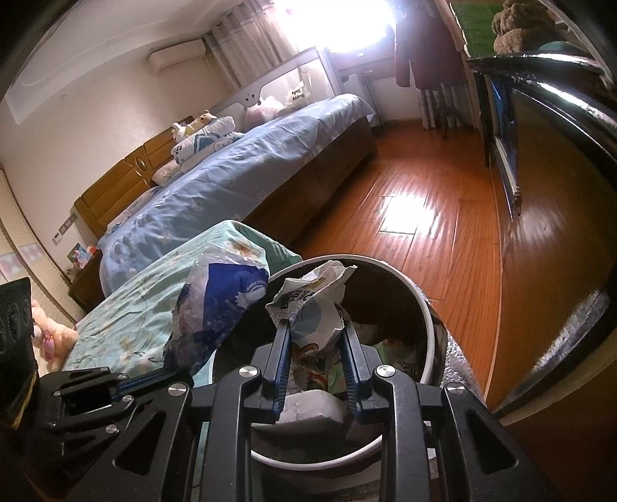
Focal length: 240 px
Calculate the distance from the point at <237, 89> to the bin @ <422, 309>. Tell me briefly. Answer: Going straight from the point at <237, 89> to the bin @ <422, 309> covers 3.40 meters.
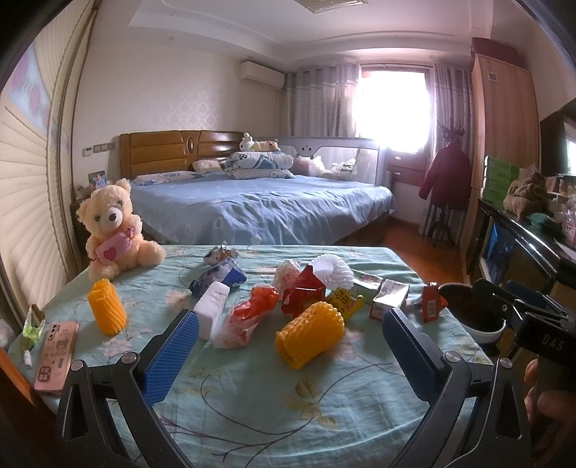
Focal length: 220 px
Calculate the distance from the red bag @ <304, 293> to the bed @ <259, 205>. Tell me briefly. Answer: Going straight from the red bag @ <304, 293> to the bed @ <259, 205> covers 0.51 meters.
